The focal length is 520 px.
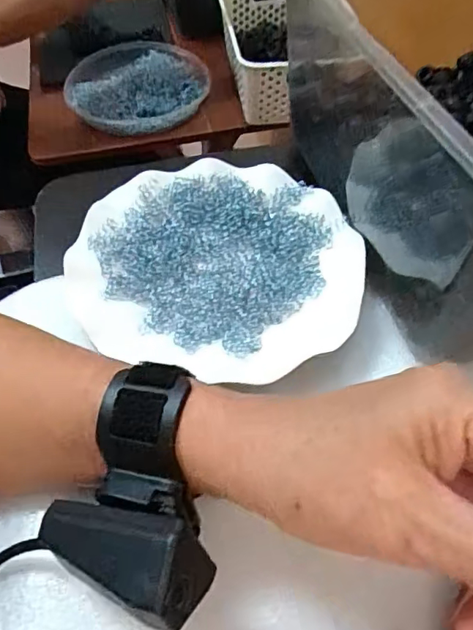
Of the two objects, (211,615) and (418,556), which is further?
(211,615)

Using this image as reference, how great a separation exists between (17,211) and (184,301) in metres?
0.866

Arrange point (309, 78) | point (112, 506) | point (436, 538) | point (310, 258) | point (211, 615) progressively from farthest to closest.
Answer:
point (309, 78), point (310, 258), point (211, 615), point (112, 506), point (436, 538)

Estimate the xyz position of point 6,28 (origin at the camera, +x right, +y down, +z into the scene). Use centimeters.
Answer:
(-31.7, -39.6, 67.2)

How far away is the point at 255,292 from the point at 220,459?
0.481ft

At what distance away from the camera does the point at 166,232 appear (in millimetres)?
347

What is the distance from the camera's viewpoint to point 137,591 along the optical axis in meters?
0.186

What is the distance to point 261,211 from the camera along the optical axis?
36.2cm

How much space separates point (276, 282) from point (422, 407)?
171mm

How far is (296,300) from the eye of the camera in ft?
1.058

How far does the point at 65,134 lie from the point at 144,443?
0.741 meters

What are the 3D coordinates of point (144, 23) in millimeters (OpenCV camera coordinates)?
(-190, -603, 1017)

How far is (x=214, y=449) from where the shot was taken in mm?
197

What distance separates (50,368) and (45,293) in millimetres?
112

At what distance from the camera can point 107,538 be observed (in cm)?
20.2

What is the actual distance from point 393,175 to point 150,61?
712 mm

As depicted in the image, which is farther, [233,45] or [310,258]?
[233,45]

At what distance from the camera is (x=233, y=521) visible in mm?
252

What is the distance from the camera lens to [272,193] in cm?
36.8

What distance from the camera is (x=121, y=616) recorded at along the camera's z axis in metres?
0.239

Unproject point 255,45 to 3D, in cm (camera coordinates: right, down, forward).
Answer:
(3.4, -49.3, 91.0)

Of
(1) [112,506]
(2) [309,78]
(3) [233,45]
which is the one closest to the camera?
(1) [112,506]

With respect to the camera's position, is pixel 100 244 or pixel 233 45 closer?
pixel 100 244
